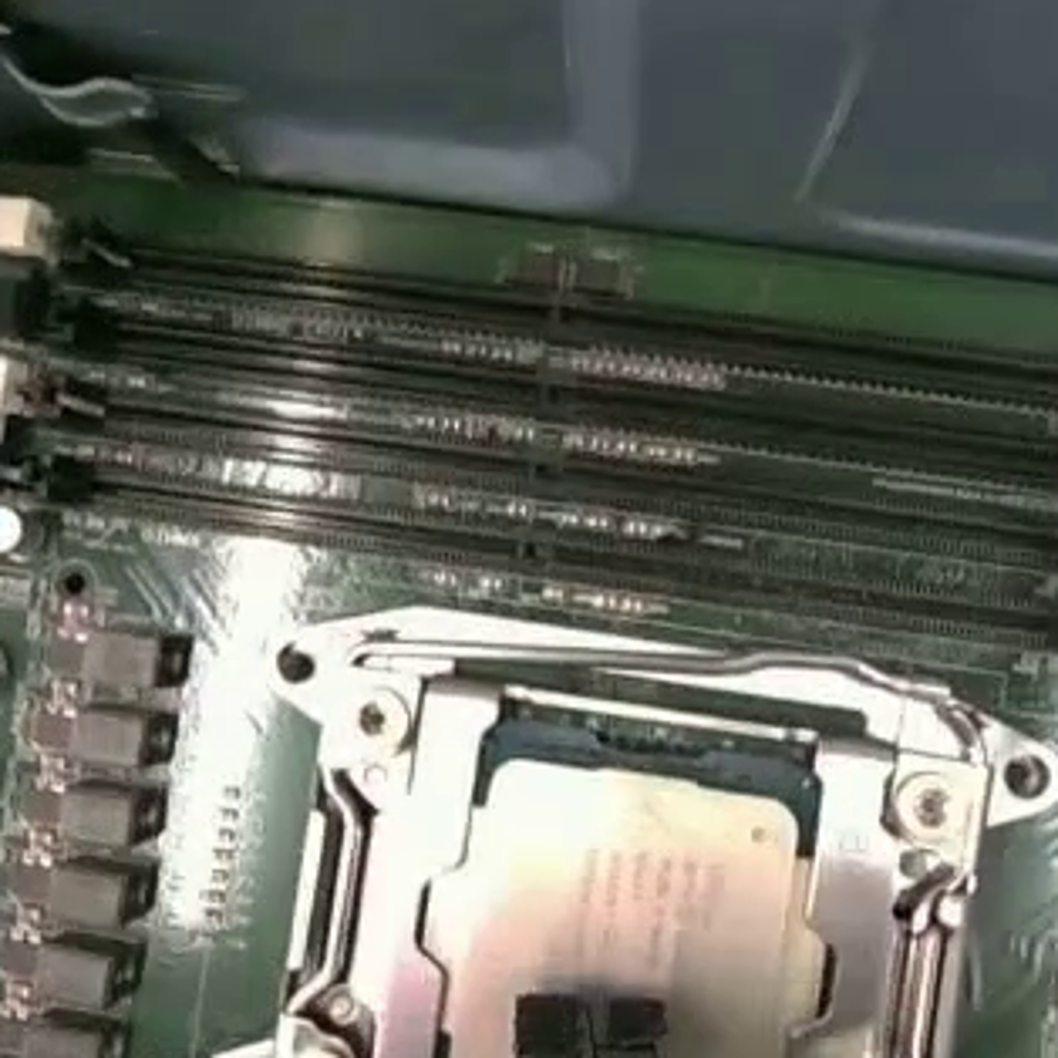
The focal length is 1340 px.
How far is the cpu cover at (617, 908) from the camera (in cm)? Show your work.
Real span ≈ 8.3 cm
Edges: (302, 868), (964, 953)
Apparent span = √((964 − 302)² + (953 − 868)²) = 667 px
Distance = focal length × real span ÷ apparent span = 1340 × 8.3 ÷ 667 = 16.7 cm
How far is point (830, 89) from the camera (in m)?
0.129
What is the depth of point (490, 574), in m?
0.174
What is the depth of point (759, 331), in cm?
17.2
